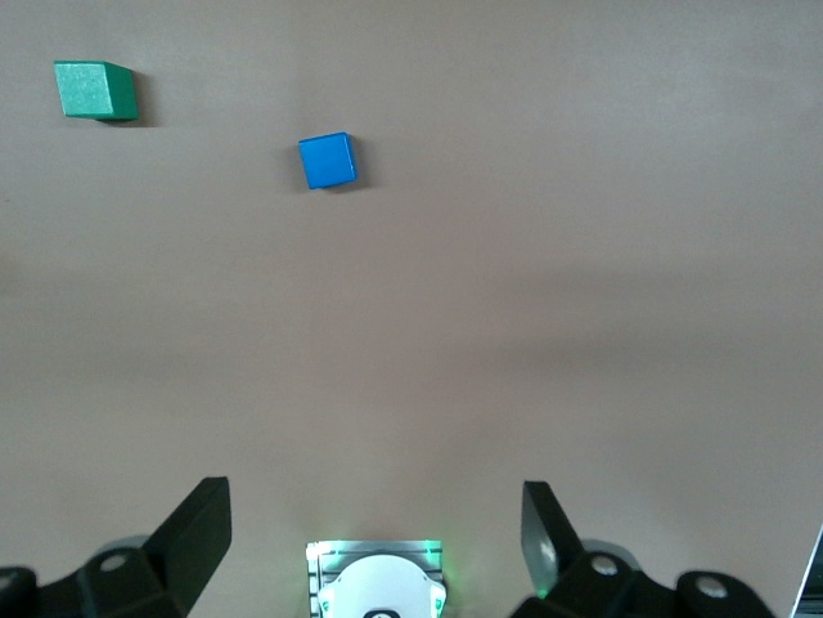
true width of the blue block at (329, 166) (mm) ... 52
